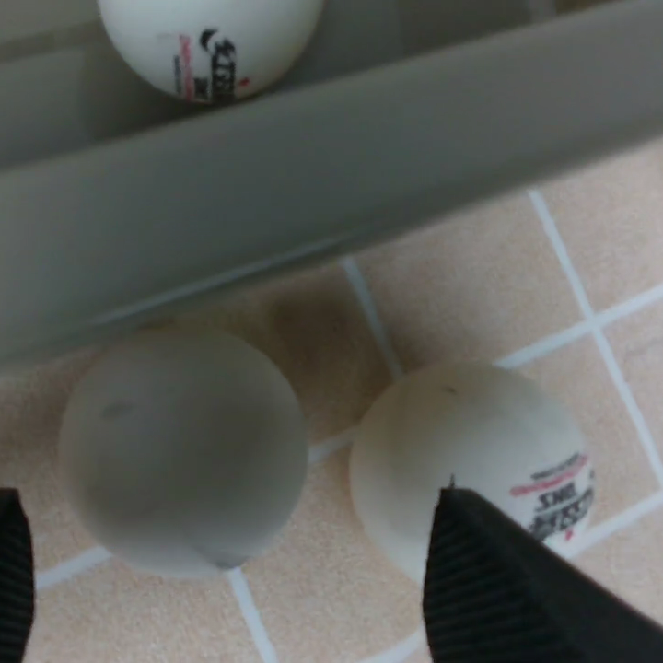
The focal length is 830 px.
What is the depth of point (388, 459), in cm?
13.8
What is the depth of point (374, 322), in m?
0.17
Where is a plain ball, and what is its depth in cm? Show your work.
Position in the image: (209, 49)
Endpoints: (118, 52), (301, 52)
Span in the image = 301 - 118 = 183 px
Physical span ≈ 3.2 cm
Depth = focal length × physical span / span in the image = 830 × 3.2 / 183 = 14.5 cm
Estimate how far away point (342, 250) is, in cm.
7.2
